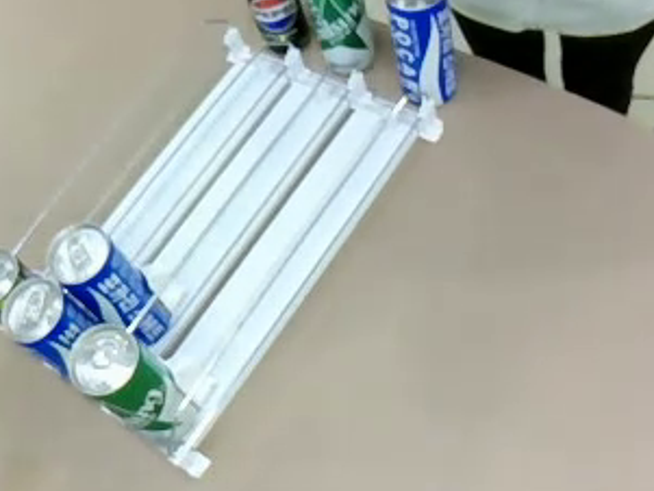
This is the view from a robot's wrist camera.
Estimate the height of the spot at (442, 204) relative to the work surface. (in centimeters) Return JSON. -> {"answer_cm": 0.0}
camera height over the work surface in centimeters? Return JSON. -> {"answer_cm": 59.4}
